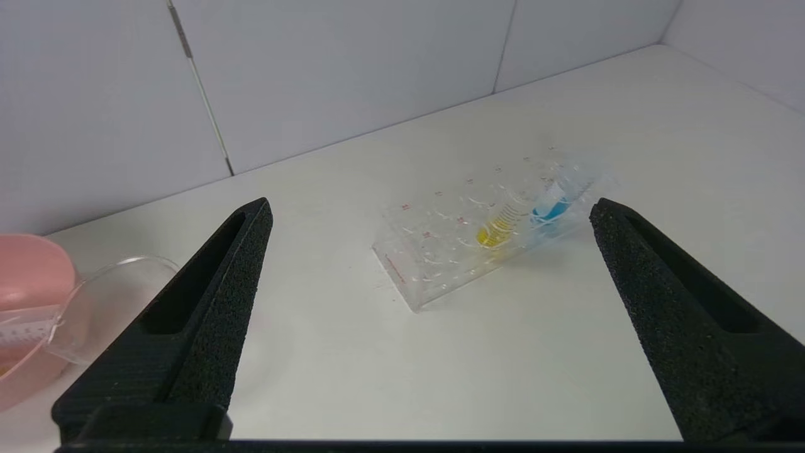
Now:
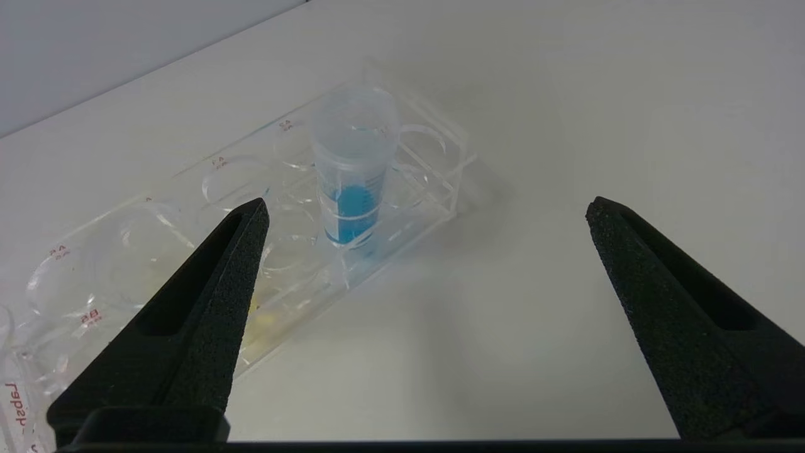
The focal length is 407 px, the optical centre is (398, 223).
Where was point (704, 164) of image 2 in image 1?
[743, 221]
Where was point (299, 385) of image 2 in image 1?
[512, 285]
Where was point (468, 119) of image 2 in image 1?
[596, 174]
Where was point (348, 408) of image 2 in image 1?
[538, 299]
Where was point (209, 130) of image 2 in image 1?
[447, 156]
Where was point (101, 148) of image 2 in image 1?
[388, 156]
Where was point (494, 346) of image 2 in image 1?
[614, 287]
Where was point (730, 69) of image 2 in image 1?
[767, 170]
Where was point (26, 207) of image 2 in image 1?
[355, 180]
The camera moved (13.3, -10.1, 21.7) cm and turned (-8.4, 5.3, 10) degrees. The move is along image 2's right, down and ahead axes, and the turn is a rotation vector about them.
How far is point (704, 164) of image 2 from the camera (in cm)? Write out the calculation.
Match in image 1: (743, 221)
Lens distortion: small
Corrected for the turn = (743, 221) rotated by (8.4, -5.3, -10) degrees = (679, 109)
Parallax in y = 109 - 164 = -55 px
Pixels from centre = 109 - 223 = -114 px
Depth = (focal length · move down - pixels from centre · move ahead) / parallax = (407 · (-10.1) - (-114) · 21.7) / (-55) = (-4110.7 - (-2473.8)) / (-55) = -1636.9 / (-55) = 29.8 cm
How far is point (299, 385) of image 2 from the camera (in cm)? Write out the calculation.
Match in image 1: (512, 285)
Lens distortion: small
Corrected for the turn = (512, 285) rotated by (8.4, -5.3, -10) degrees = (475, 208)
Parallax in y = 208 - 385 = -177 px
Pixels from centre = 208 - 223 = -15 px
Depth = (focal length · move down - pixels from centre · move ahead) / parallax = (407 · (-10.1) - (-15) · 21.7) / (-177) = (-4110.7 - (-325.5)) / (-177) = -3785.2 / (-177) = 21.4 cm
